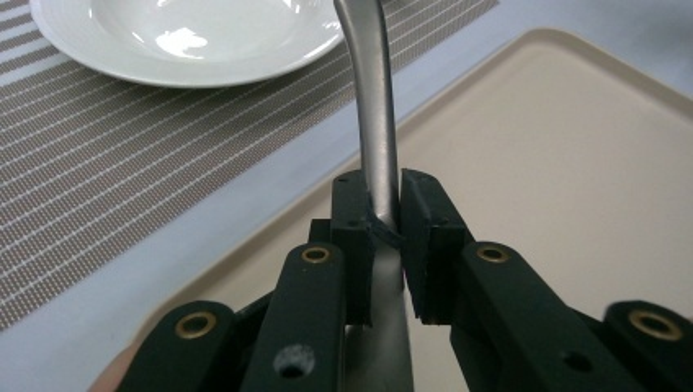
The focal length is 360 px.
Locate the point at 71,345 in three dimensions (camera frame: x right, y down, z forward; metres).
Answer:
(-0.118, 0.064, 0.151)

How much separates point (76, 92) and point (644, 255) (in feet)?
1.170

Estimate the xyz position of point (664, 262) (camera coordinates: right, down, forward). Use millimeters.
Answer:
(178, 37, 197)

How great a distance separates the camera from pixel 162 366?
0.050m

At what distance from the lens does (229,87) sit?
240 millimetres

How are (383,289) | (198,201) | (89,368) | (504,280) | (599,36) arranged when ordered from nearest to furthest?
(504,280) < (383,289) < (89,368) < (198,201) < (599,36)

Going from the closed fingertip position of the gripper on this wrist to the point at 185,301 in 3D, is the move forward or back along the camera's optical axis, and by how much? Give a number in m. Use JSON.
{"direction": "forward", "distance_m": 0.046}

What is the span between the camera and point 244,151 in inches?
8.42

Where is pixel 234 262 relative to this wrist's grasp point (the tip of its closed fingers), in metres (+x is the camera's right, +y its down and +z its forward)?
(-0.063, 0.030, 0.057)

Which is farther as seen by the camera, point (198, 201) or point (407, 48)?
point (407, 48)

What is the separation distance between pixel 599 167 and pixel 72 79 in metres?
0.349

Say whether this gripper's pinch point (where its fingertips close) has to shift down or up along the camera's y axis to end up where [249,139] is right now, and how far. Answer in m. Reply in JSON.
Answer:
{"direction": "up", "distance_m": 0.037}

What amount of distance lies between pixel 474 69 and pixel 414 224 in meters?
0.204

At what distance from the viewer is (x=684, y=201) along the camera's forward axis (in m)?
0.220

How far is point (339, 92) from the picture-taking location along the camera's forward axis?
0.248m

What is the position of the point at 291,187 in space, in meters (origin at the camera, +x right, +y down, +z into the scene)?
(-0.031, -0.005, 0.204)

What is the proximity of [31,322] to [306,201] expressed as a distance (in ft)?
0.434

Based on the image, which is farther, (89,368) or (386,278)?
(89,368)

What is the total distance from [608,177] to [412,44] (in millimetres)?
170

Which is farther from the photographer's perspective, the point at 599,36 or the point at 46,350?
the point at 599,36

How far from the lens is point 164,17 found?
261 mm

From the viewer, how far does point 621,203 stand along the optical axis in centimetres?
21.6

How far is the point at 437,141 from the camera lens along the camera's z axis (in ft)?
0.746

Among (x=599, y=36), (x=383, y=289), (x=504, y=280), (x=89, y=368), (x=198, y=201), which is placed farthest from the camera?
(x=599, y=36)

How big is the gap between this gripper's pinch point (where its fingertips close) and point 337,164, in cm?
10.8

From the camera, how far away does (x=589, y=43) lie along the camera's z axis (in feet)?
0.924

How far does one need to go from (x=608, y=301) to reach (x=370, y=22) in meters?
0.185
